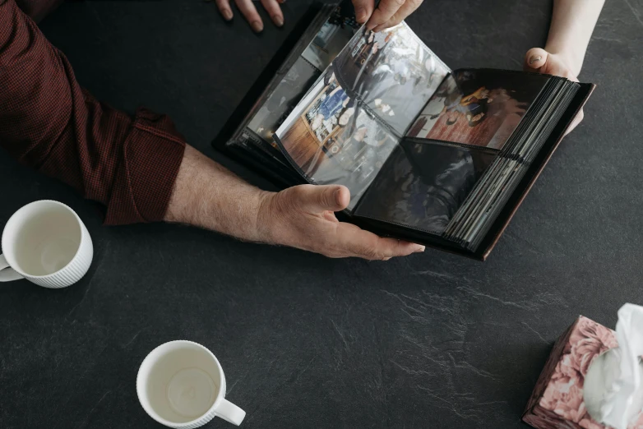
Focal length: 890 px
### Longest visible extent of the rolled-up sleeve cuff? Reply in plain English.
About 12.3 centimeters.

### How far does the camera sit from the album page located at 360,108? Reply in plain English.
Looks like 94.7 centimeters.

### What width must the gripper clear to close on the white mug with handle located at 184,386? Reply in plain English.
8.8 centimeters wide.

